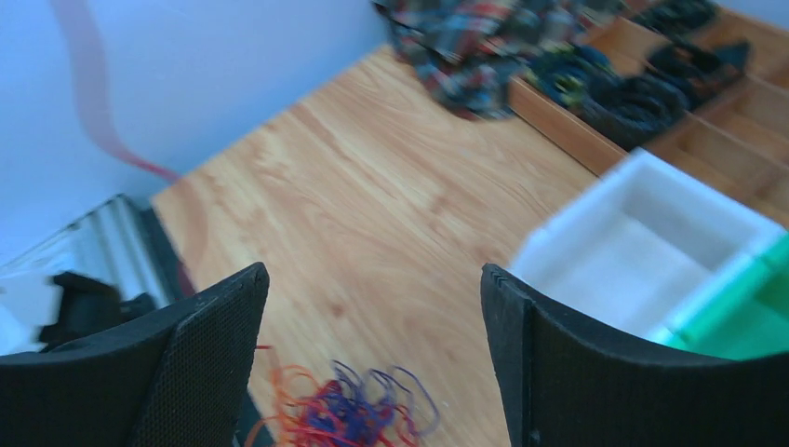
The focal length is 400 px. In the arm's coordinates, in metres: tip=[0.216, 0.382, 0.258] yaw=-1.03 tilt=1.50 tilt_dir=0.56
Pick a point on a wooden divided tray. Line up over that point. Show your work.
Wooden divided tray: at (727, 144)
Going straight down, the gripper lands at: (441, 409)
Gap right in the picture ≈ 0.300 m
Gap up in the picture ≈ 0.218 m
Picture right, in the arm's axes = (cos(yaw), sin(yaw)) = (cos(-1.03), sin(-1.03)) = (0.515, -0.857)
Picture up, in the arm's axes = (-sin(yaw), cos(yaw)) = (0.857, 0.515)
Move = gap right × picture right + gap up × picture up = 0.300 × (0.515, -0.857) + 0.218 × (0.857, 0.515) = (0.341, -0.145) m
Goal = tip + move = (0.216, 0.382) + (0.341, -0.145) = (0.557, 0.237) m
Distance to move = √(0.341² + (-0.145)²) = 0.371 m
Already lined up (within 0.02 m)? 0.371 ≥ 0.02, so no
